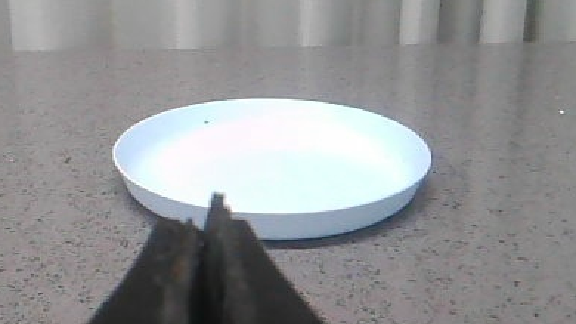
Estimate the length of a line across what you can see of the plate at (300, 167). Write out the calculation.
Physical size ≈ 17.4 cm
Opposite edges: (118, 168), (427, 168)
Size in pixels = 427 − 118 = 309 px
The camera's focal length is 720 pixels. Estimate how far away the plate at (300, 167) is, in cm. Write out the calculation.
Distance from the camera = focal length × physical size / size in pixels = 720 × 17.4 / 309 = 40.5 cm
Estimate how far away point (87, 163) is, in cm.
46.3
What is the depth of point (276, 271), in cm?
10.1
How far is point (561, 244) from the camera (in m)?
0.353
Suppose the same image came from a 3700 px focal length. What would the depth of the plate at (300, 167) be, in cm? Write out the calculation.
Distance from the camera = focal length × physical size / size in pixels = 3700 × 17.4 / 309 = 208.3 cm
